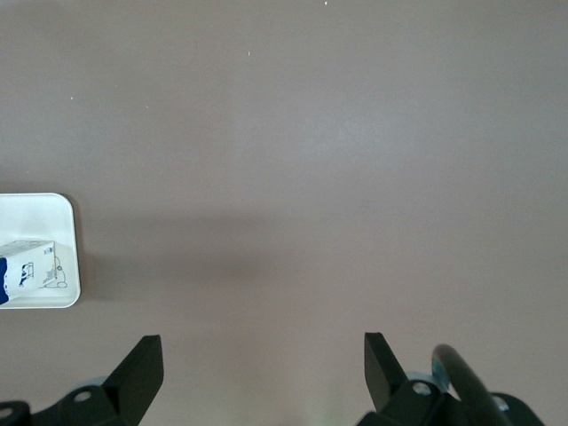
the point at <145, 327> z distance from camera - 66.7cm.
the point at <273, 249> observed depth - 64.6cm.
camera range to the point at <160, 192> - 63.2cm.
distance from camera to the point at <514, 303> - 65.7cm.
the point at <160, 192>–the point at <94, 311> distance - 27.2cm.
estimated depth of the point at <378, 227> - 63.9cm.
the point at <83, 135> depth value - 61.9cm.
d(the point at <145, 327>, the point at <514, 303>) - 71.6cm.
